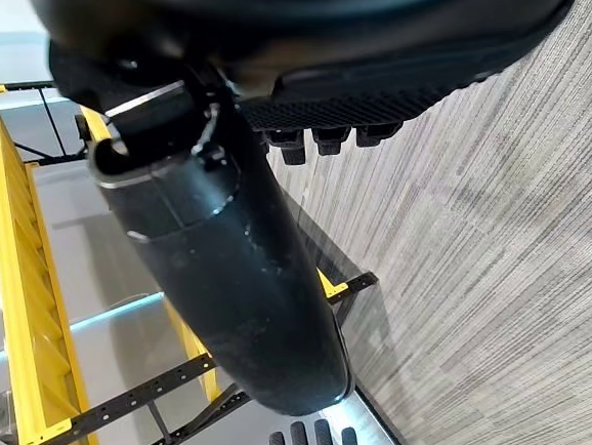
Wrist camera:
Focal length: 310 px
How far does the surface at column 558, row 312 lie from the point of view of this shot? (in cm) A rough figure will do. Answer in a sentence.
Its depth is about 64 cm.

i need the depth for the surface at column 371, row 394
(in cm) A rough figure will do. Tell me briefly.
129 cm or so.

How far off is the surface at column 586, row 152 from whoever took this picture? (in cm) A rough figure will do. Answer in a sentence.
Its depth is about 54 cm.

